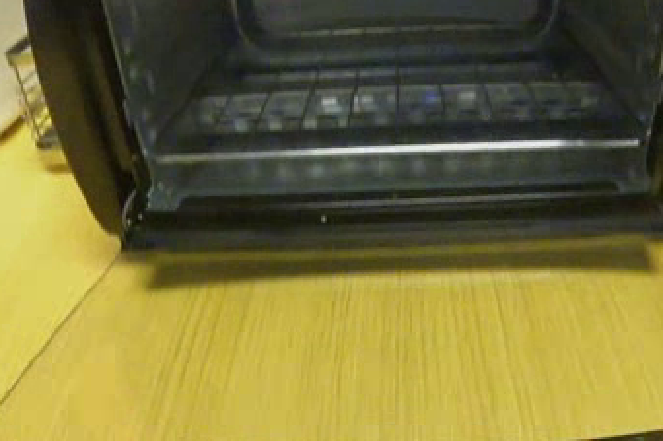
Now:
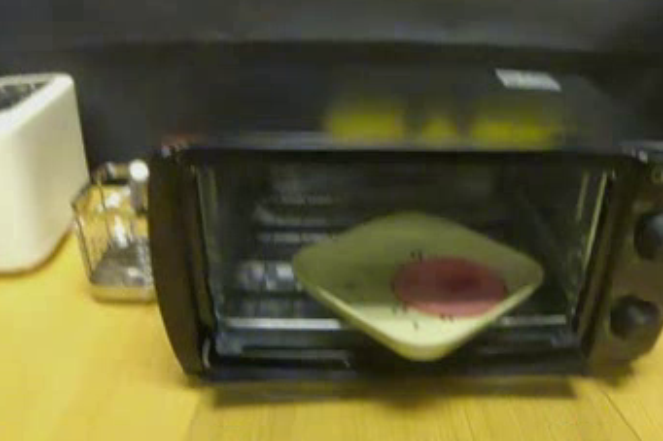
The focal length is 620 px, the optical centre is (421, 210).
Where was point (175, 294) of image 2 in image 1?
[76, 125]
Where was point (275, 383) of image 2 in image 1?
[231, 253]
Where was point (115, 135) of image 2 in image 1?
hidden
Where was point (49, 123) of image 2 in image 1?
out of view
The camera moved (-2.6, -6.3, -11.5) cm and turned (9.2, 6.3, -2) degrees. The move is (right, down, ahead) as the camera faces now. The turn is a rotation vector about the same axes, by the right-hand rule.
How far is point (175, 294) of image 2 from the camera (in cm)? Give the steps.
In image 1: (76, 125)
Lens distortion: too large to triangulate
Depth by eye ≈ 34.2 cm
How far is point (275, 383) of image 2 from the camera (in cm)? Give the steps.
In image 1: (231, 253)
Lens distortion: too large to triangulate
Depth by eye ≈ 38.7 cm
